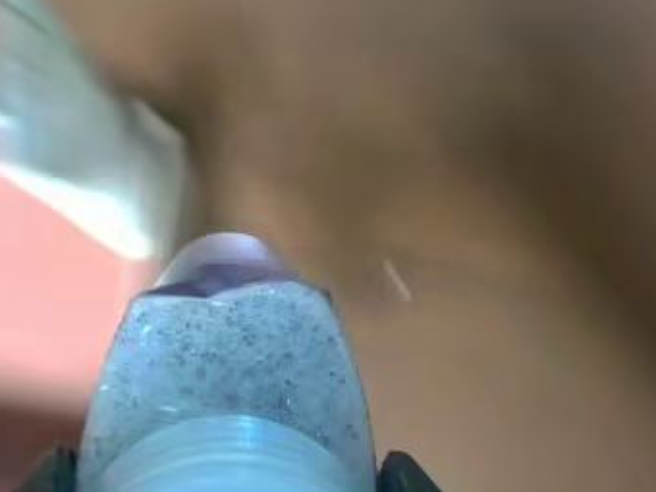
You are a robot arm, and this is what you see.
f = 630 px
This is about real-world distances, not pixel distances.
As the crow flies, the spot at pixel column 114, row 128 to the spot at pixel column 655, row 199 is 12.2 inches.
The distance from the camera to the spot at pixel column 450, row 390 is 14.4 inches.
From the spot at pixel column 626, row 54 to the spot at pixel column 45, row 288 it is 15.0 inches.
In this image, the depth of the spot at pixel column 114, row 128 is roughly 10.7 inches.
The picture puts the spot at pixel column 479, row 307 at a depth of 14.8 inches.
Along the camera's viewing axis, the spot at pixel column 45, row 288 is 14.2 inches out.
